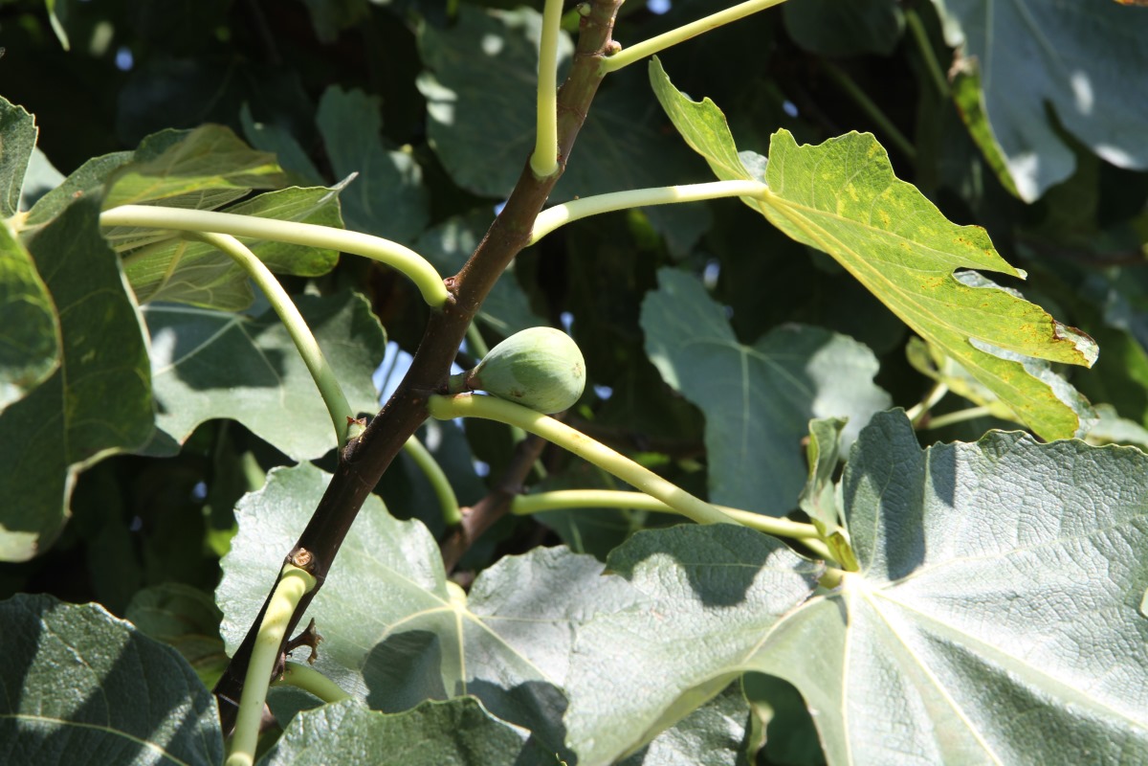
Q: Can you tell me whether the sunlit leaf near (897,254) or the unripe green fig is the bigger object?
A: the sunlit leaf
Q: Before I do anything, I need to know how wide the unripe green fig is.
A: about 2.1 centimeters
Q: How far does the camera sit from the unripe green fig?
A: about 42.0 centimeters
